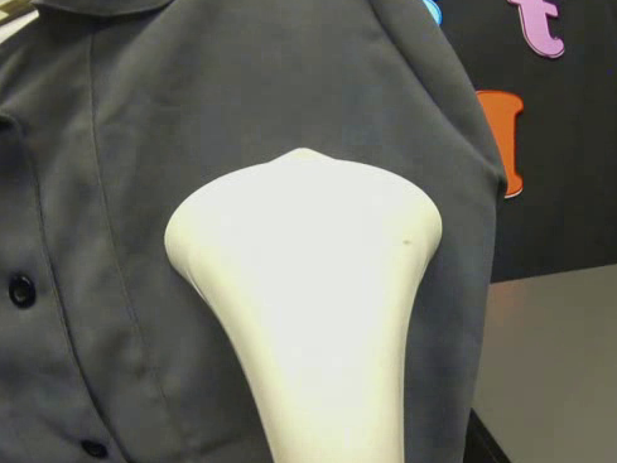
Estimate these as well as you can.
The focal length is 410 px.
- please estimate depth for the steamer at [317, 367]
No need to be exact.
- 10 centimeters.
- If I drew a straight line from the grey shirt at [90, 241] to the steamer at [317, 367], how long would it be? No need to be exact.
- 14 centimeters.
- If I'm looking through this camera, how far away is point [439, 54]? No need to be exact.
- 21 centimeters.
